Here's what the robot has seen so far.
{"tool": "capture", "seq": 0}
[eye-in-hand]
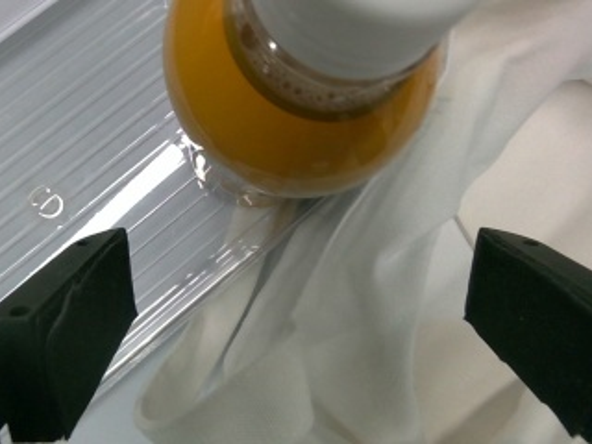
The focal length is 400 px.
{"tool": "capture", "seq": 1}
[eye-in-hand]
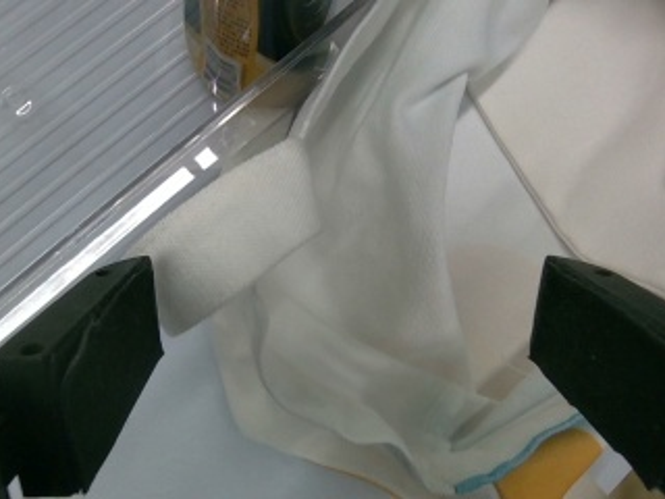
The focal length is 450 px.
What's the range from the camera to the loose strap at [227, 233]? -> 99 millimetres
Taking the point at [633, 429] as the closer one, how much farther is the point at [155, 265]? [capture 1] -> 27 millimetres
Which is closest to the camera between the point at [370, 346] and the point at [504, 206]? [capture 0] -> the point at [370, 346]
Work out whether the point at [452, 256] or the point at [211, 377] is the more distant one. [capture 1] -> the point at [452, 256]
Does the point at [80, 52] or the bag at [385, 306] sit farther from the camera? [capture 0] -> the point at [80, 52]
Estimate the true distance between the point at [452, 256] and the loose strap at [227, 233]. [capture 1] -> 152 millimetres
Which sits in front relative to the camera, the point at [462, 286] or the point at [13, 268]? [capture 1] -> the point at [13, 268]
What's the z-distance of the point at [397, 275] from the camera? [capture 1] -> 159 millimetres
